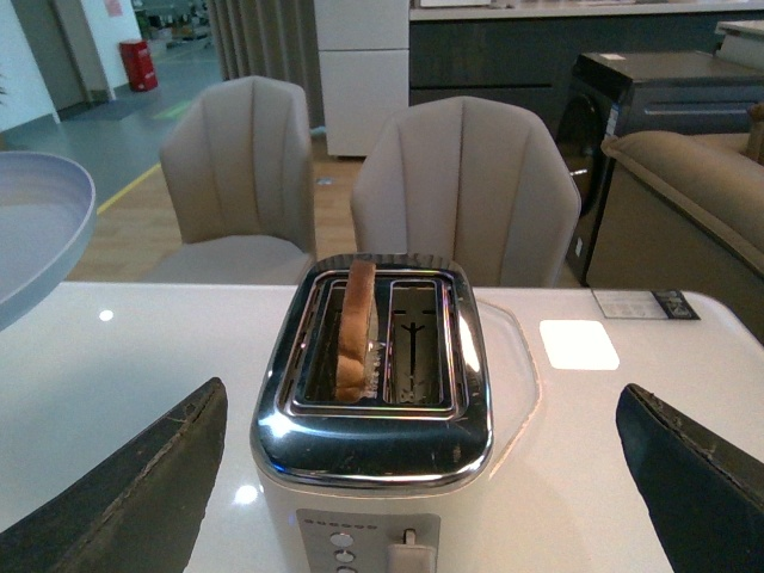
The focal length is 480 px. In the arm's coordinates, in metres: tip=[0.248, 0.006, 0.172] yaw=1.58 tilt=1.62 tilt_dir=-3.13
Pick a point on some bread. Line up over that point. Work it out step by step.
Bread: at (356, 328)
Spot straight below the gripper: below the image
Offset right in the image ≈ -0.029 m
Offset up in the image ≈ 0.196 m
Image right, in the arm's axes = (cos(yaw), sin(yaw)) = (cos(1.58), sin(1.58)) = (-0.009, 1.000)
Image up, in the arm's axes = (-sin(yaw), cos(yaw)) = (-1.000, -0.009)
Move = offset right × image right + offset up × image up = -0.029 × (-0.009, 1.000) + 0.196 × (-1.000, -0.009) = (-0.196, -0.031) m
New position = tip + move = (0.248, 0.006) + (-0.196, -0.031) = (0.052, -0.025) m
Distance to move = √((-0.196)² + (-0.031)²) = 0.198 m
Lined up before moving (within 0.02 m)? 0.198 ≥ 0.02, so no
